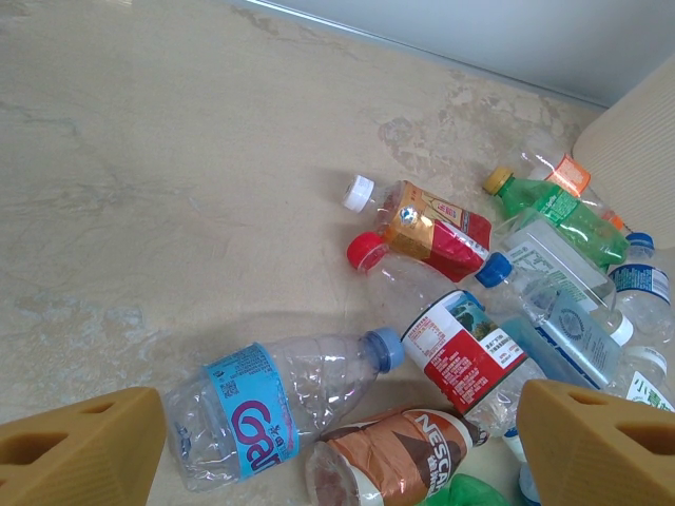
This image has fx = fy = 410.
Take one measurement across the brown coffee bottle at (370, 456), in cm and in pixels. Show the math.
Real span ≈ 10.4 cm
Opposite edges: (308, 456), (464, 456)
Span in pixels = 464 − 308 = 156 px
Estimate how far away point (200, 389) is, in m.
0.230
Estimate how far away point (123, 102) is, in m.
0.339
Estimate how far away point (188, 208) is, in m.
0.322
